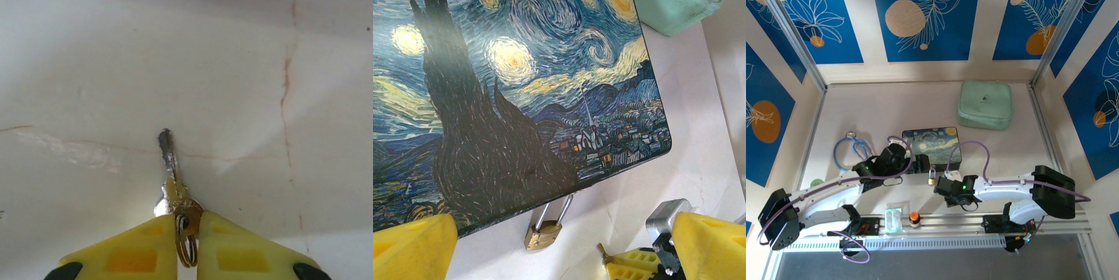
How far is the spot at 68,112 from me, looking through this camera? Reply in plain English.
I'd estimate 9.0 centimetres.
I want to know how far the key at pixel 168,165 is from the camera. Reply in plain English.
9.2 centimetres.
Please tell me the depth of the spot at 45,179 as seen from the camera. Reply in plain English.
9.5 centimetres or so.
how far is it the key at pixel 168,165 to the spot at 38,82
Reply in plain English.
It's about 4.6 centimetres.
